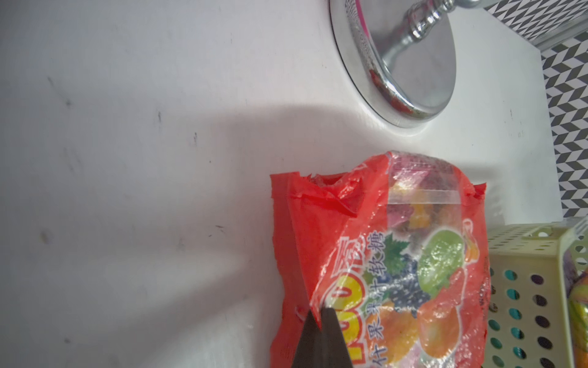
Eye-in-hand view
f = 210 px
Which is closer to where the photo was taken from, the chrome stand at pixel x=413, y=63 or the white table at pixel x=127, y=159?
The white table is in front.
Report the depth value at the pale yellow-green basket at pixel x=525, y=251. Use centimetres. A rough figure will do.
About 17 cm from the camera.
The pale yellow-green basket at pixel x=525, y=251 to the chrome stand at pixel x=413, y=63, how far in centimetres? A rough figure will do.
About 17 cm, straight-line.
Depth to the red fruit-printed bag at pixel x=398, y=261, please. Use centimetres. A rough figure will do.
The red fruit-printed bag at pixel x=398, y=261 sits about 11 cm away.
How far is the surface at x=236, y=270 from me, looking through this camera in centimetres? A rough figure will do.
About 11 cm from the camera.
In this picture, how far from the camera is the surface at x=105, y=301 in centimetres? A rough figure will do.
Depth: 9 cm.
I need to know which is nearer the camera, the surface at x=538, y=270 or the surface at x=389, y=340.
Closer: the surface at x=389, y=340
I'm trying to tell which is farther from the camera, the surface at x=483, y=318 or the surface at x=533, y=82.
The surface at x=533, y=82, I'd say.
